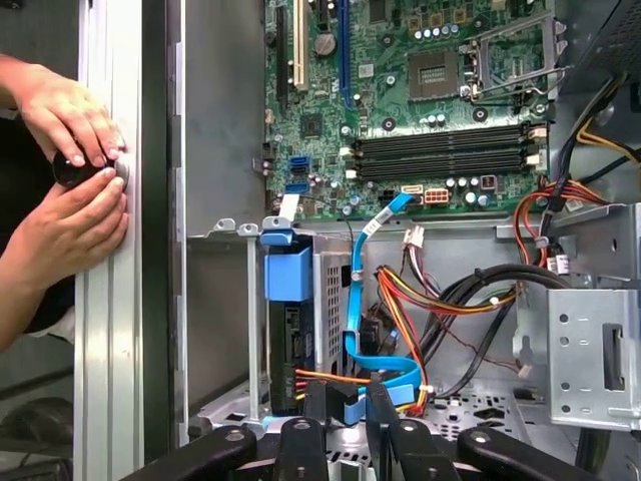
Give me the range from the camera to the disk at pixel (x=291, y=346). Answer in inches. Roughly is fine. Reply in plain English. The disk at pixel (x=291, y=346) sits 9 inches from the camera.
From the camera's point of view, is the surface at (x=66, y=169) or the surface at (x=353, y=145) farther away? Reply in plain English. As for the surface at (x=353, y=145) and the surface at (x=66, y=169), the farther away is the surface at (x=66, y=169).
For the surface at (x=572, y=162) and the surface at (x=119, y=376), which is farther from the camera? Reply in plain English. Of the surface at (x=572, y=162) and the surface at (x=119, y=376), the one with the larger depth is the surface at (x=119, y=376).
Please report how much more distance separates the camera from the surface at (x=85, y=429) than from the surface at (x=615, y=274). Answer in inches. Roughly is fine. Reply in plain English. The camera's distance to the surface at (x=85, y=429) is greater than its distance to the surface at (x=615, y=274) by 12 inches.
